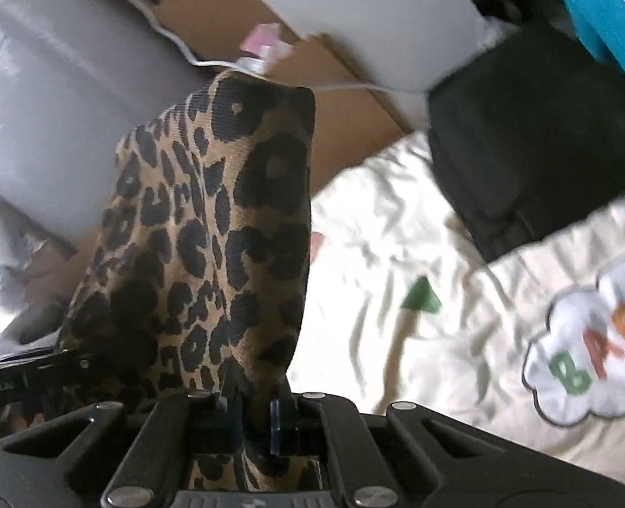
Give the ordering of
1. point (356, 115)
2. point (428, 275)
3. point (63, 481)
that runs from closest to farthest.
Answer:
point (63, 481) < point (428, 275) < point (356, 115)

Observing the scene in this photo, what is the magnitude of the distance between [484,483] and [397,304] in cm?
38.9

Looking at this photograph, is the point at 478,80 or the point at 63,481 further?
the point at 478,80

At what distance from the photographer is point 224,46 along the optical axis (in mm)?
805

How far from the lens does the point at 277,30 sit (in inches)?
28.79

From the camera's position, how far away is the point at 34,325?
911 millimetres

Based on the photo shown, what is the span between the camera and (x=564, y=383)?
276 mm

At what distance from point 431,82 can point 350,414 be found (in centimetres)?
57.5

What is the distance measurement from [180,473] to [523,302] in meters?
0.36

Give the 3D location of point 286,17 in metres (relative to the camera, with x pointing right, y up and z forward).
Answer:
(-0.026, 0.322, 0.504)

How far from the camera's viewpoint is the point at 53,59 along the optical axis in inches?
23.91

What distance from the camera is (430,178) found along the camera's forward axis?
0.50m

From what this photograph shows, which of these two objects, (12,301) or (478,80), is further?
(12,301)

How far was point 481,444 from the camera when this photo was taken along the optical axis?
7.2 centimetres

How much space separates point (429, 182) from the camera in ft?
1.64

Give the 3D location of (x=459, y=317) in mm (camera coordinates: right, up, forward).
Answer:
(141, -58, 379)

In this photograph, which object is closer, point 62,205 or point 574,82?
point 574,82

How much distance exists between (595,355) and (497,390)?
9.1 cm

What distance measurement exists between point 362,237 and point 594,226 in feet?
0.97

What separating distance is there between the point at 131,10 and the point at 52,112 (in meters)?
0.29

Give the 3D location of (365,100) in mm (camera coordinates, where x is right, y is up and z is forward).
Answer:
(81, 223, 579)

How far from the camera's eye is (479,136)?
426mm

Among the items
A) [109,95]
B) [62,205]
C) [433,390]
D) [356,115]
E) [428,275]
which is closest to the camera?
[433,390]
